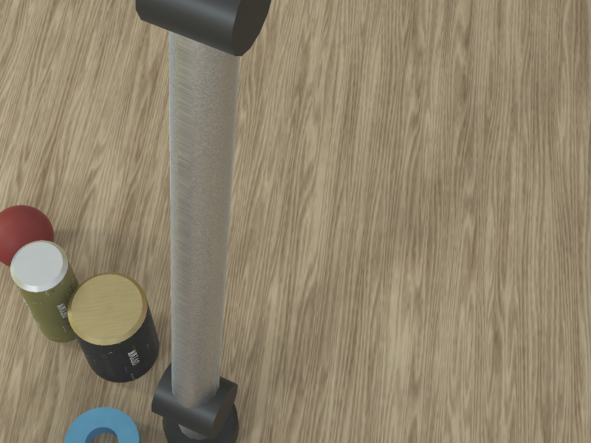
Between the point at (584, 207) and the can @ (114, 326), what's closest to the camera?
can @ (114, 326)
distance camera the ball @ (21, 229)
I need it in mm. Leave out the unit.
1059
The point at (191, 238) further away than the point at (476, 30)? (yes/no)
No
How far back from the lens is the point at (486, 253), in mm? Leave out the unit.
1121
